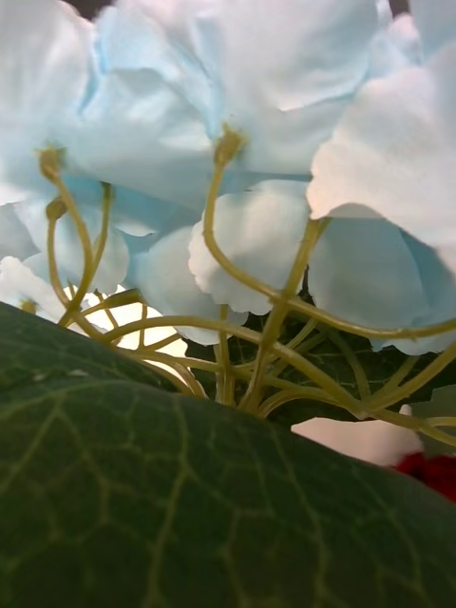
### is the surface at (428, 480) closer than 0.12 metres to the camera
no

### Where along the depth axis is the surface at (408, 468), counting from the camera? Tell me briefly.
Around 0.267 metres.

### 0.1 metres: is the surface at (419, 470) farther than that from the camera?
yes

### Could you work out the distance between the surface at (419, 470) and the surface at (408, 468)? Tell me briefly.
Somewhere around 0.007 metres.

